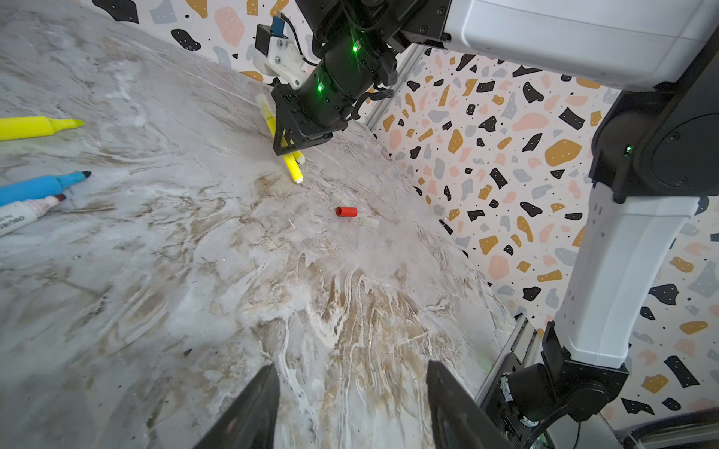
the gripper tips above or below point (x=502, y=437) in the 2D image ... above
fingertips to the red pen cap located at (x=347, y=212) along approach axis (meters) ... 0.343
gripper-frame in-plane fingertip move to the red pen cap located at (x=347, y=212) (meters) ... left 0.009, then down 0.073
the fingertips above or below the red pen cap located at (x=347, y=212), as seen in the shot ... below
